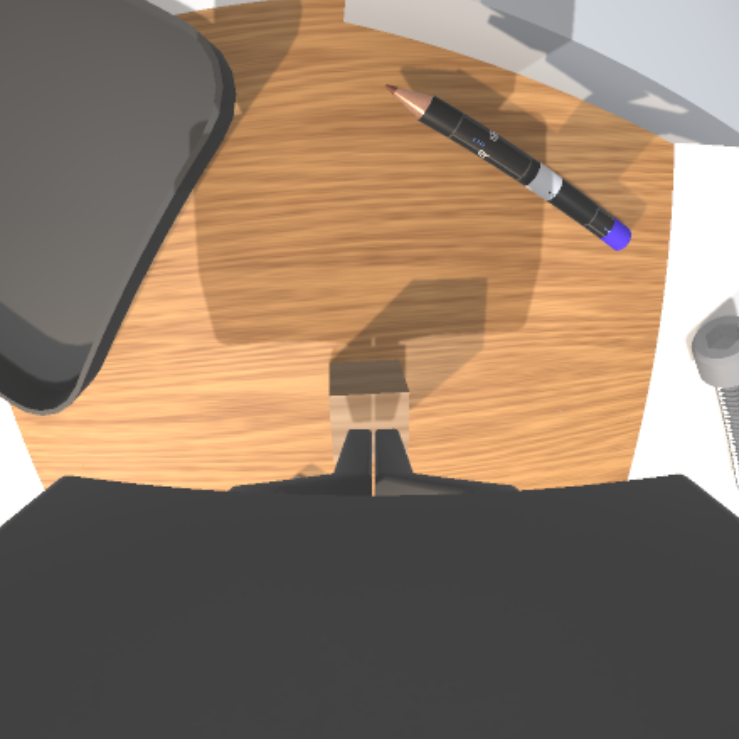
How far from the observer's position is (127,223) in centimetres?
14.2

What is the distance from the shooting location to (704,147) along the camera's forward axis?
0.147 meters

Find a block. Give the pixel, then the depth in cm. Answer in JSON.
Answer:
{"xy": [563, 0], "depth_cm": 8.4}

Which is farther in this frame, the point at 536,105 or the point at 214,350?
the point at 214,350

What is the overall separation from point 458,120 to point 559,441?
0.443ft

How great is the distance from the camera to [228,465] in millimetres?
187

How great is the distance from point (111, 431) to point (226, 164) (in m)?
0.114

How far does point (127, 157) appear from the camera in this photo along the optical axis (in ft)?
0.436

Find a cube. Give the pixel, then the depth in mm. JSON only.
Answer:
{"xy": [367, 399], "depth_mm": 151}

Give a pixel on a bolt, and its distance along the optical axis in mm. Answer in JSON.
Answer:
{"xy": [736, 398], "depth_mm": 172}

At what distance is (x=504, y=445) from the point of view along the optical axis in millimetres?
193

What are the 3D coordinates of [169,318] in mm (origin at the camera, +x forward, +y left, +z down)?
(160, 70, -17)

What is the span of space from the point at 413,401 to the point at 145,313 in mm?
102

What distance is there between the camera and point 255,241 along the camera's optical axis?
0.497 ft

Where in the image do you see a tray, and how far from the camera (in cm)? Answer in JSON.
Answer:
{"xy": [46, 164], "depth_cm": 13.0}

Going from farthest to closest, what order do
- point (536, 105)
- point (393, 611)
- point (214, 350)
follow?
point (214, 350), point (536, 105), point (393, 611)

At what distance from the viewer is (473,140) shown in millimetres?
134

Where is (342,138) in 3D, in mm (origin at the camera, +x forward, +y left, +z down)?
(140, 9, -72)

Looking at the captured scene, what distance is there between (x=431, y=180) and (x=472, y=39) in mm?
48

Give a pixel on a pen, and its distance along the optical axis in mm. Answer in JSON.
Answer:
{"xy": [514, 164], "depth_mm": 138}

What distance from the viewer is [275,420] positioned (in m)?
0.180
